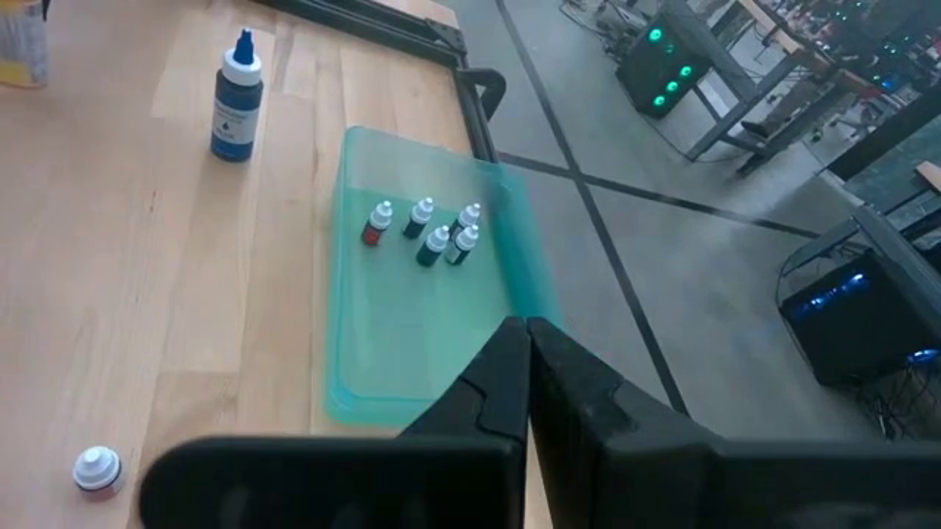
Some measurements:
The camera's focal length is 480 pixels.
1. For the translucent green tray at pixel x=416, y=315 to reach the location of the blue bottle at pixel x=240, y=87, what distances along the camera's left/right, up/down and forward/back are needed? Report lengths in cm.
13.4 to the left, 18.3 up, 4.4 back
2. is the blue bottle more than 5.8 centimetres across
no
